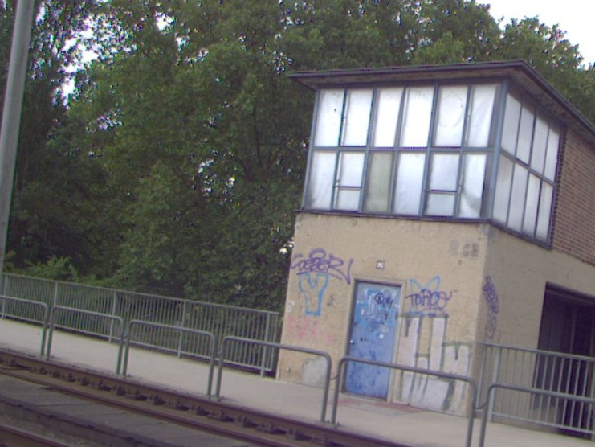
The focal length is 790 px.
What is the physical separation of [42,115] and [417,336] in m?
30.7

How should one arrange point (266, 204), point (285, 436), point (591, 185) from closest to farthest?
point (285, 436)
point (591, 185)
point (266, 204)

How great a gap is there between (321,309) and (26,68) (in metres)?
7.20

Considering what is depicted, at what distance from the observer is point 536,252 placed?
46.3 feet

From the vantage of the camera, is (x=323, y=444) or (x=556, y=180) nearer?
(x=323, y=444)

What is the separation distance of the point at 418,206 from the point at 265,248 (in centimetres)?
2397

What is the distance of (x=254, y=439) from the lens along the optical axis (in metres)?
8.28

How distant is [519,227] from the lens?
45.5ft

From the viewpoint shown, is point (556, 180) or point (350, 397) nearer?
point (350, 397)

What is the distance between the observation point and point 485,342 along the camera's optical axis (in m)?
12.5

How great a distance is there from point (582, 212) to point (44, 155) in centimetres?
2836

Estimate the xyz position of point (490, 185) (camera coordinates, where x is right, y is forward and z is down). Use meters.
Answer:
(3.54, 14.33, -0.67)

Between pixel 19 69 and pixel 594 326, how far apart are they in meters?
15.7

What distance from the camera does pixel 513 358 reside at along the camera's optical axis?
13625 mm

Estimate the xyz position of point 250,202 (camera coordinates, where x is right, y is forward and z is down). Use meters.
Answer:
(-2.46, 45.34, -1.03)

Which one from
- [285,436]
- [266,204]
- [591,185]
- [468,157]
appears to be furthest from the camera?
[266,204]

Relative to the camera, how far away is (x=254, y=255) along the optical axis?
4514 cm

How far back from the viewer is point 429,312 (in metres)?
13.0

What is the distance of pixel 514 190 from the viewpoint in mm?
13670

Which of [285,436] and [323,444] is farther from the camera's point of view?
[285,436]

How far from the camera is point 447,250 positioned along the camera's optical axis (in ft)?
42.4

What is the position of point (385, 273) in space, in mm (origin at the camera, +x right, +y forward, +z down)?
(1547, 13631, 827)

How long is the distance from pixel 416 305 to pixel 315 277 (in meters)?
2.17
